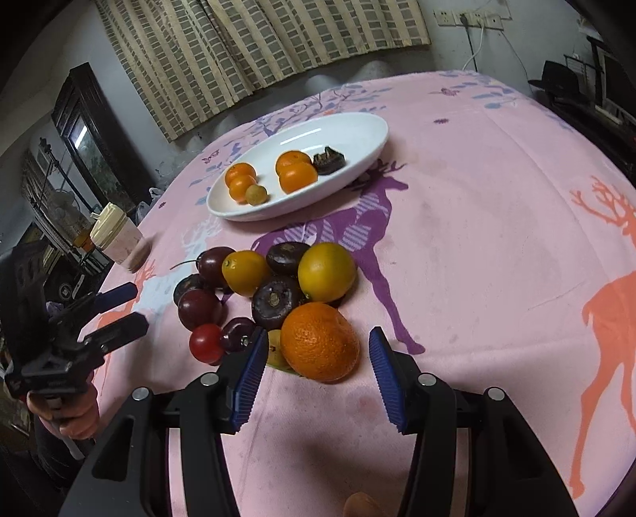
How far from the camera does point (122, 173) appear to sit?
44.18 inches

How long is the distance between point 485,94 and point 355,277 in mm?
453

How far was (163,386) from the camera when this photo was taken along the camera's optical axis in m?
0.172

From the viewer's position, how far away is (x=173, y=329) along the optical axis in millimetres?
215

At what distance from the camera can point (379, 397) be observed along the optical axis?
0.379ft

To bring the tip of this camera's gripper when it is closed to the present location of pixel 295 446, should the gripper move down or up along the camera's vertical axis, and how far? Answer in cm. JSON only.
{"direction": "down", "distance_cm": 6.2}

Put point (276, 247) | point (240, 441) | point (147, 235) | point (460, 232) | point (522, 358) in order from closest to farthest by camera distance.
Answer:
point (522, 358), point (240, 441), point (460, 232), point (276, 247), point (147, 235)

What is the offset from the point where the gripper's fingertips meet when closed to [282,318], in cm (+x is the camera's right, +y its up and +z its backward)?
(-2.5, 0.6, -2.7)

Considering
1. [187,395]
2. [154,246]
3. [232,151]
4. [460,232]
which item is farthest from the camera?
[232,151]

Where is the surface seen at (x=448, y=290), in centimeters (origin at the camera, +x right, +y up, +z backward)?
(8.1, -1.2, -13.8)

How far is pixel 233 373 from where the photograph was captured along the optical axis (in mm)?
79

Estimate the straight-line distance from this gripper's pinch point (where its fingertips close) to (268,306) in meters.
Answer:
0.052

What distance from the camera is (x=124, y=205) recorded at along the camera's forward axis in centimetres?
131.9

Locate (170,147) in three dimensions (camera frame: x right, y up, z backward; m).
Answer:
(-0.943, 0.782, -1.197)

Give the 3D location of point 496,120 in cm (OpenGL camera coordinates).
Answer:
(24.7, 21.0, -22.6)

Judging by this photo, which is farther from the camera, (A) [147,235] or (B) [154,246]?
(A) [147,235]

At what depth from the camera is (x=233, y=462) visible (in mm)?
113

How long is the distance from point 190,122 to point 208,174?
846 millimetres

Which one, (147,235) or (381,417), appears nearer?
(381,417)

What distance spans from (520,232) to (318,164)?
0.214 m

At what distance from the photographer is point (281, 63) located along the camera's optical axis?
2.375 feet

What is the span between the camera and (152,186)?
1.380 m

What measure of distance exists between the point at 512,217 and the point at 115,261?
0.551m

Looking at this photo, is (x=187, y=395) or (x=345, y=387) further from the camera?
(x=345, y=387)

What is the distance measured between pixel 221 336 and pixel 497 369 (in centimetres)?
17.5

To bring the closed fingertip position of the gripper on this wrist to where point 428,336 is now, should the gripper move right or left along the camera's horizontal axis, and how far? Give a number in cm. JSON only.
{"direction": "right", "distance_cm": 6.1}

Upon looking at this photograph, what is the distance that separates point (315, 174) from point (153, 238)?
1.193 ft
